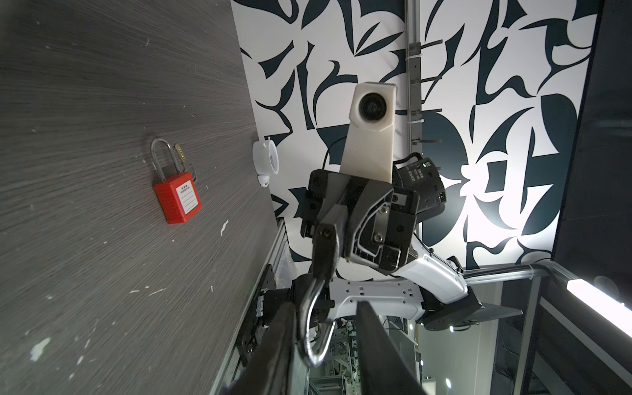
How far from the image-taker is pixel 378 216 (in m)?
0.179

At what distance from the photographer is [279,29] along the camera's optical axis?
589 millimetres

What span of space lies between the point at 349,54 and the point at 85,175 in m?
0.603

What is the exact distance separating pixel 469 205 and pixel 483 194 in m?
0.053

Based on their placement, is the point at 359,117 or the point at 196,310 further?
the point at 196,310

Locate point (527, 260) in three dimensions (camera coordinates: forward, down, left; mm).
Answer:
(780, 239, -719)

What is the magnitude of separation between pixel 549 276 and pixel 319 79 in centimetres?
97.7

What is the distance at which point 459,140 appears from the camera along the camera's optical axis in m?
0.664

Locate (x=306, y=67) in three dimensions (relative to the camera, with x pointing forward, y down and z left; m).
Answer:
(0.616, -0.317, 0.048)

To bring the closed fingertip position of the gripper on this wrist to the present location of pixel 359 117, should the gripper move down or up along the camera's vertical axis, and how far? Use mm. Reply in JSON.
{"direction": "up", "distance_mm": 105}

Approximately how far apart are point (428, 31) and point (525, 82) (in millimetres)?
311

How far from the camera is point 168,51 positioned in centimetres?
28.3

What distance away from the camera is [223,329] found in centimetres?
33.1

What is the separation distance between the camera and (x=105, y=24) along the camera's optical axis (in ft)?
0.665

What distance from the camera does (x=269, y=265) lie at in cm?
54.5

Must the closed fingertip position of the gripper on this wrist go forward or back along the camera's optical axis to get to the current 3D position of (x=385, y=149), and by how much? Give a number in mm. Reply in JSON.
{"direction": "forward", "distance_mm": 96}

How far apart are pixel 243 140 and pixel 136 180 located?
0.297m

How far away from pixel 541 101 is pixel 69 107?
95.7 centimetres

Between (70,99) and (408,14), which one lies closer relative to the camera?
(70,99)

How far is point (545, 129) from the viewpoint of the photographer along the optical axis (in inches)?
25.69

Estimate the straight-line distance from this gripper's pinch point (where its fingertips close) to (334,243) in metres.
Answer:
0.033

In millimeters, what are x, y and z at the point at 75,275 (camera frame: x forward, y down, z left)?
(158, 58, 179)

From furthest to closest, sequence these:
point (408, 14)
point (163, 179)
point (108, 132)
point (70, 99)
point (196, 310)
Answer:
point (408, 14), point (196, 310), point (163, 179), point (108, 132), point (70, 99)

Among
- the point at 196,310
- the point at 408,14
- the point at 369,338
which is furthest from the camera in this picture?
the point at 408,14

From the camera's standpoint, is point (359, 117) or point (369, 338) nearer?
point (369, 338)

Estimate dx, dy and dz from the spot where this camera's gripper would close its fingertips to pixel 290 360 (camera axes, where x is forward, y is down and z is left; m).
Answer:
(-0.007, 0.013, 0.013)

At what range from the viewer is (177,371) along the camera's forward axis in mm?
238
